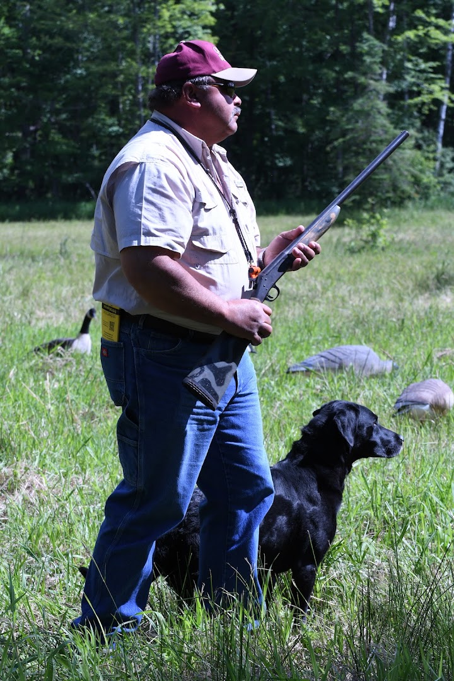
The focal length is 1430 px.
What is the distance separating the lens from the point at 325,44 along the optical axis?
2744 inches

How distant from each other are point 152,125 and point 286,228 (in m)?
35.2

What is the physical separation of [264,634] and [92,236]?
1.56m

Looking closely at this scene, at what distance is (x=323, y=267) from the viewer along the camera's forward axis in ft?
79.2

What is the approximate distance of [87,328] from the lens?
14383 mm

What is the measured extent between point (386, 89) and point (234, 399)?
1923 inches

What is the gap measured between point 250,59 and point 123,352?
75.5m

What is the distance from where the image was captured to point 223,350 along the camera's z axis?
493 cm

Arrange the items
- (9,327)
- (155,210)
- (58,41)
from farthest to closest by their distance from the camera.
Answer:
1. (58,41)
2. (9,327)
3. (155,210)

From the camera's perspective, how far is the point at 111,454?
8727 millimetres

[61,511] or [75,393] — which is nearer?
[61,511]

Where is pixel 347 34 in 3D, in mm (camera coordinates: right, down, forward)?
(5743, -14559, 68187)

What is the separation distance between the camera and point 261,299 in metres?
5.52

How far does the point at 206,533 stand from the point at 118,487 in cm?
62

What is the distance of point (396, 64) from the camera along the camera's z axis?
205 feet

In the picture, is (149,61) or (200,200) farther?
(149,61)

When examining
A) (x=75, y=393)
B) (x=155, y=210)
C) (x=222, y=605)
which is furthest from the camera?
(x=75, y=393)

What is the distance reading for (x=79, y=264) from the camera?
83.8 ft

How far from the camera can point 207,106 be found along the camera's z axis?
506cm

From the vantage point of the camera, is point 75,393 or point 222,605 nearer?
point 222,605

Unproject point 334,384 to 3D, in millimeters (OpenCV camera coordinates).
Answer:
(857, 354, 11430)

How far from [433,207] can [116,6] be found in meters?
20.6

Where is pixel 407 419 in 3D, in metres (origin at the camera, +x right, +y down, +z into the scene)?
(1.24, 0.55, 9.87)
